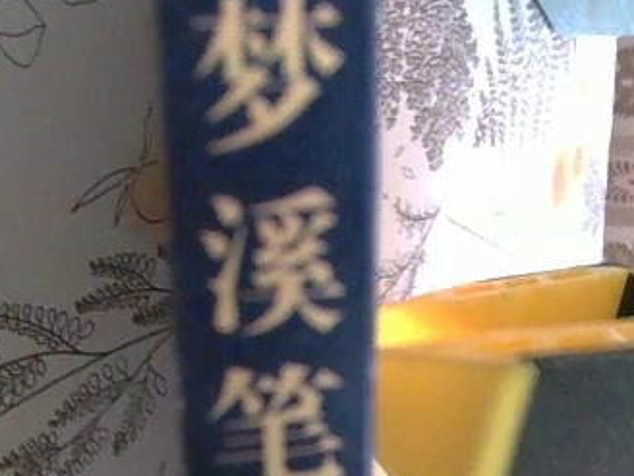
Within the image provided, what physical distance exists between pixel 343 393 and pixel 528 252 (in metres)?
0.322

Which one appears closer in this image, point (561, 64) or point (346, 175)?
point (346, 175)

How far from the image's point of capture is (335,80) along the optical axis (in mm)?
43

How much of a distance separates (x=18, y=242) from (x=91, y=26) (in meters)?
0.035

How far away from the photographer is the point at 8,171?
0.103 m

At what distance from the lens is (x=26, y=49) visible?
4.10 inches

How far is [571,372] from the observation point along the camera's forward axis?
113 mm

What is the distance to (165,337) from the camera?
0.135m

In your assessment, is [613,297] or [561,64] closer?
[613,297]

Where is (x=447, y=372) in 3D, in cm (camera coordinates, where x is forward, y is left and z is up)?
(12.3, -2.1, -2.2)

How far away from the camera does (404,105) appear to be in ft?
0.713

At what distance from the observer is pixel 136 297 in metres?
0.127

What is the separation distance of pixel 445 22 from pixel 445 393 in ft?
0.483

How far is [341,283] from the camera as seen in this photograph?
0.147 feet

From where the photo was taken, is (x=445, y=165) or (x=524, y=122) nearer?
(x=445, y=165)

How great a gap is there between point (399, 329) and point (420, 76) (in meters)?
0.083

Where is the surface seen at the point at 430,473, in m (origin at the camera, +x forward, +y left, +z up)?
(0.124, -0.019, -0.039)

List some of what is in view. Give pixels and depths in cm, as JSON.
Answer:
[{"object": "navy book", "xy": [263, 132], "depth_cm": 4.3}]
